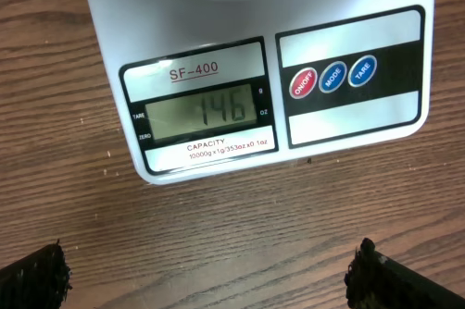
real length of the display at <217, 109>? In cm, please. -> 5.1 cm, roughly.
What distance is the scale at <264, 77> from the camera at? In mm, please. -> It's roughly 142 mm from the lens.
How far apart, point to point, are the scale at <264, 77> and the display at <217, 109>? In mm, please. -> Straight line: 27 mm.
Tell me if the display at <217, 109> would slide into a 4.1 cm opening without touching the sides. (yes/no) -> yes
